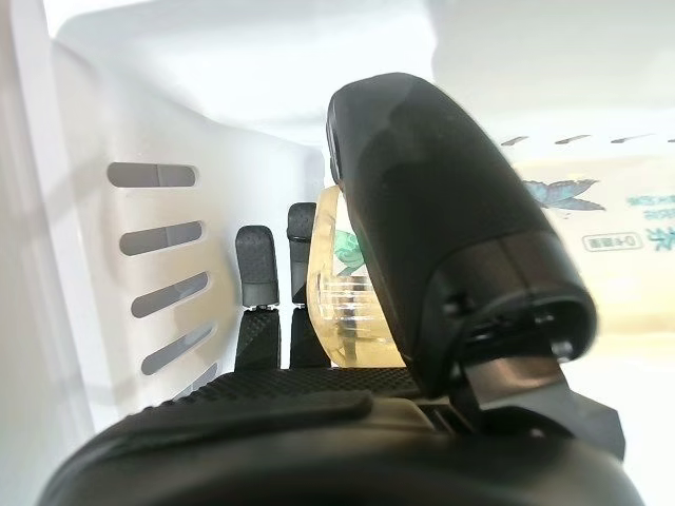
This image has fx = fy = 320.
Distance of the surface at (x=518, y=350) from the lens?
0.051 meters

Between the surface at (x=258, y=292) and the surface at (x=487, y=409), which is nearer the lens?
The surface at (x=487, y=409)

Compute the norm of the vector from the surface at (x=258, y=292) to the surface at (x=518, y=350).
0.091 meters

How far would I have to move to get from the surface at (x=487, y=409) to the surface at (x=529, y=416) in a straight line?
0.006 meters

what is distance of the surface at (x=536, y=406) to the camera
0.048 meters

